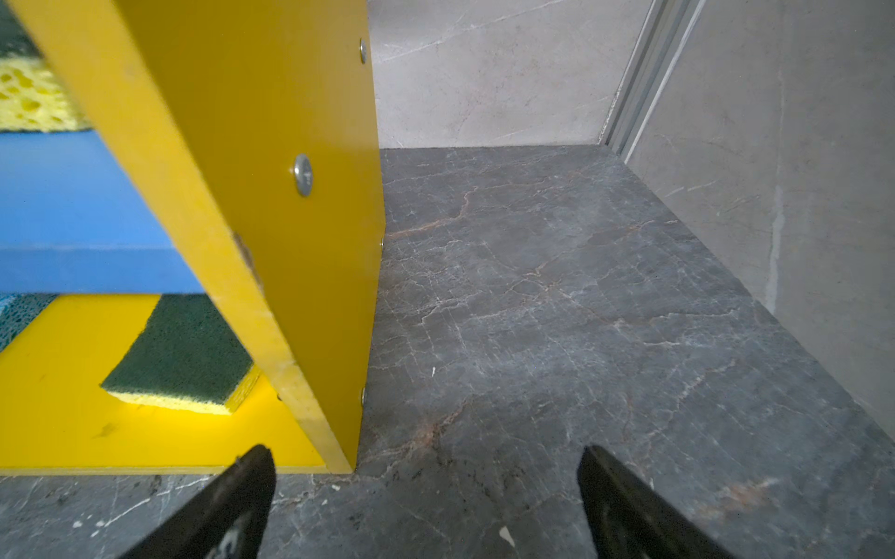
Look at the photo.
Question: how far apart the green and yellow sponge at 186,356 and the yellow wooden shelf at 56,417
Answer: The vector from the green and yellow sponge at 186,356 to the yellow wooden shelf at 56,417 has a length of 7.7 centimeters.

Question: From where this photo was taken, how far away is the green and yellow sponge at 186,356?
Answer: Judging by eye, the green and yellow sponge at 186,356 is 16.6 centimeters from the camera.

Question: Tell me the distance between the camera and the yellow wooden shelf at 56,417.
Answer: The image puts the yellow wooden shelf at 56,417 at a depth of 16.7 centimeters.

